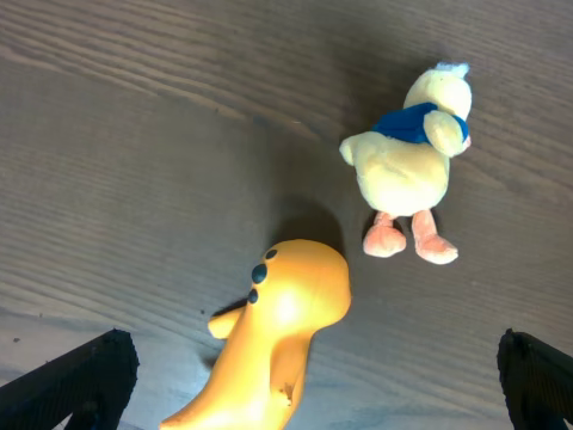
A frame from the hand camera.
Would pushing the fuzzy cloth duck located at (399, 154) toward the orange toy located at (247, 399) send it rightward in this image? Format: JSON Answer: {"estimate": "no"}
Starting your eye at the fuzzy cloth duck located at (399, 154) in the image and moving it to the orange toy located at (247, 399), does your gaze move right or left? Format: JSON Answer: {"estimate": "left"}
